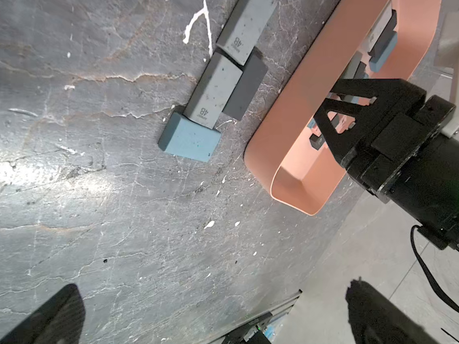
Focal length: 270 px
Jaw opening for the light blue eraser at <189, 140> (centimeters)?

2.4

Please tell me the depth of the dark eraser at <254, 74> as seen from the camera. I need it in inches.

7.8

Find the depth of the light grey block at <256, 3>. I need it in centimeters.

16.9

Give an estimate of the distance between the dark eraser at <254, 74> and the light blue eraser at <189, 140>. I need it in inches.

2.6

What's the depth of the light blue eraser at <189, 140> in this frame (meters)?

0.186

